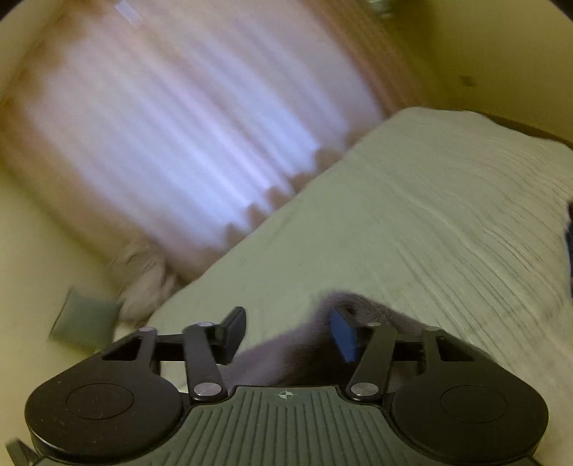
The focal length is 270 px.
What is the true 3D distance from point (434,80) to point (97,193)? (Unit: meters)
2.19 m
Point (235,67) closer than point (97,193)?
yes
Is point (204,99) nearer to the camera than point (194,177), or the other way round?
point (204,99)
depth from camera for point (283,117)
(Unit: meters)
1.27 m
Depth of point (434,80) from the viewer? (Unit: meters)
1.23 m
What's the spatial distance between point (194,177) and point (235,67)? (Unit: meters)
0.64 m
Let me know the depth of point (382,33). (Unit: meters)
1.05 m
